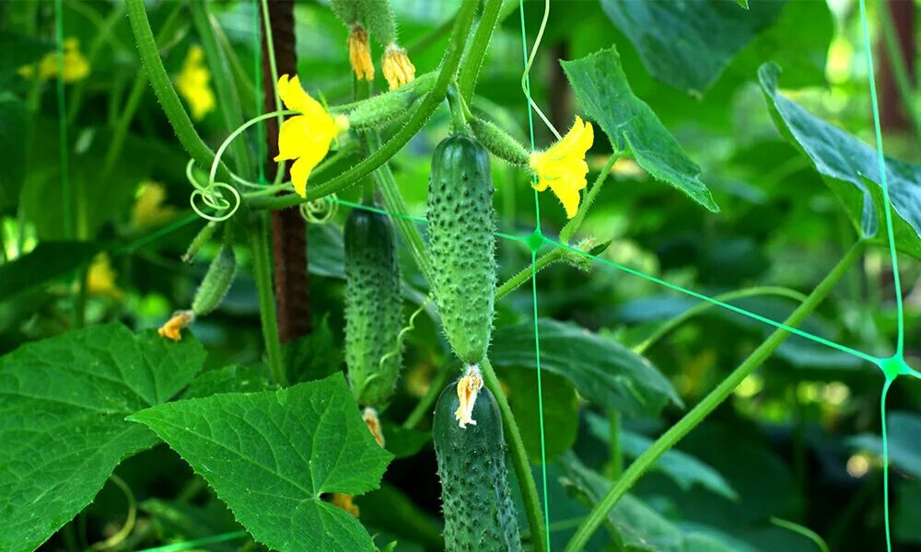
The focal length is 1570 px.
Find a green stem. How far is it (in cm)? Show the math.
Location: (267, 296)
Edges: (256, 213), (280, 385)
Apparent size = √((280 − 256)² + (385 − 213)²) = 174 px
Actual size ≈ 8.8 cm
Distance from the camera = focal length × actual size / apparent size = 1570 × 8.8 / 174 = 79.4 cm
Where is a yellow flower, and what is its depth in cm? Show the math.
Location: (305, 132)
Edges: (296, 76), (306, 196)
Apparent size = √((306 − 296)² + (196 − 76)²) = 120 px
Actual size ≈ 4.8 cm
Distance from the camera = focal length × actual size / apparent size = 1570 × 4.8 / 120 = 62.8 cm
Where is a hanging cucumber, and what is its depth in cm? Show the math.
Location: (462, 244)
Edges: (459, 132), (468, 363)
Apparent size = √((468 − 459)² + (363 − 132)²) = 231 px
Actual size ≈ 9.6 cm
Distance from the camera = focal length × actual size / apparent size = 1570 × 9.6 / 231 = 65.2 cm
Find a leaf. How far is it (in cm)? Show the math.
Location: (587, 366)
Edges: (496, 331), (681, 401)
Apparent size = √((681 − 496)² + (401 − 331)²) = 198 px
Actual size ≈ 10.9 cm
Distance from the camera = focal length × actual size / apparent size = 1570 × 10.9 / 198 = 86.4 cm
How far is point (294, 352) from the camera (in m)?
0.821
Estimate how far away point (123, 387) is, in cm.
76.0
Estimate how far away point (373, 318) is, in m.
0.743
